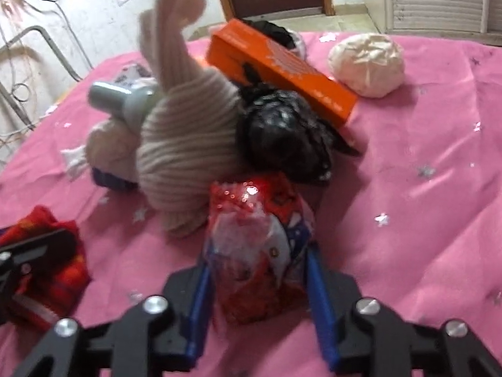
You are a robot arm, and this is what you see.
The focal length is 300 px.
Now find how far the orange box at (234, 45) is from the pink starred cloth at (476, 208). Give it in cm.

15.5 cm

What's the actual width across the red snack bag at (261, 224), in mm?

41 mm

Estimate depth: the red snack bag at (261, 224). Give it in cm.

10.7 cm

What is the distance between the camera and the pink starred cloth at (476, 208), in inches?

4.9 in

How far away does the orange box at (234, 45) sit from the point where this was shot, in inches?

6.1 in

